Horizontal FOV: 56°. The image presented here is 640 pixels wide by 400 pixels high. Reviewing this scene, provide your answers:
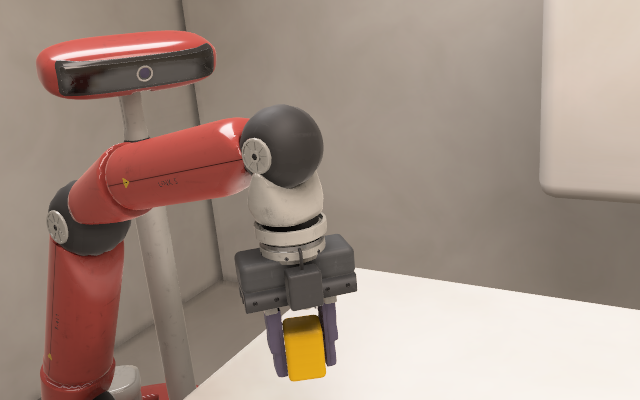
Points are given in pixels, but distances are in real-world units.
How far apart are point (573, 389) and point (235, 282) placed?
2256mm

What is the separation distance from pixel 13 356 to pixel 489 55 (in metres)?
1.852

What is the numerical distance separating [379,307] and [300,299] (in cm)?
43.8

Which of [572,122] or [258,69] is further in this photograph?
[258,69]

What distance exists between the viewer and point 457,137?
2.112 m

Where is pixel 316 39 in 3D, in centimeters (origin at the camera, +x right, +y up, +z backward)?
(-1.3, 60.0, -226.7)

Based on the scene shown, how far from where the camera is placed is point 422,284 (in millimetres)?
1036

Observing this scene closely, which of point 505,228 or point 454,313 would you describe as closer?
point 454,313

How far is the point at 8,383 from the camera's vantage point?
1999 millimetres

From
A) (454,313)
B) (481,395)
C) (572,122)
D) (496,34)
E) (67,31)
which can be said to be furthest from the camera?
(67,31)

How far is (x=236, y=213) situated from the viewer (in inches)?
107.70

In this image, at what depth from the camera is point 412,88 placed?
213.9cm

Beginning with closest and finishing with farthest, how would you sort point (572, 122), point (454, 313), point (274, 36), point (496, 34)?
point (454, 313), point (572, 122), point (496, 34), point (274, 36)

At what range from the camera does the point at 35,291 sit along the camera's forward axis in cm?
205.8

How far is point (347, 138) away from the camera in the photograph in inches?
91.79

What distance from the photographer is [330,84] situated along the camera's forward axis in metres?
2.296

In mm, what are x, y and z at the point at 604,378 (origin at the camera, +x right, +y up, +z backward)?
(351, -220, -748)

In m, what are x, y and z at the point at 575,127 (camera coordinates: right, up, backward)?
(0.546, 0.155, -1.297)

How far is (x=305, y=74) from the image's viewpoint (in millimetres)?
2337

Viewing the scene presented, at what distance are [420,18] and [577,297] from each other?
3.581ft

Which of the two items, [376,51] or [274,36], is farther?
[274,36]

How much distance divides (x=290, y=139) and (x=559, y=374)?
1.606 feet

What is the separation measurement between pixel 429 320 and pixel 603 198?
63.5 cm
